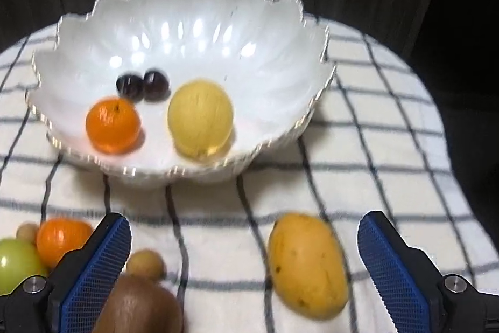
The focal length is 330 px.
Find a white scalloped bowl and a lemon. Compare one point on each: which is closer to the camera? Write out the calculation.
White scalloped bowl: pixel (258, 46), depth ~ 36.9 cm
Lemon: pixel (201, 106), depth ~ 25.1 cm
Comparison: 25.1 < 36.9
Closer: lemon
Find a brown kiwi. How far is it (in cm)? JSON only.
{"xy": [138, 328], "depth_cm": 15.0}
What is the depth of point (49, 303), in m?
0.07
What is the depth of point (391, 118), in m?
0.33
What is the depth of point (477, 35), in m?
0.54
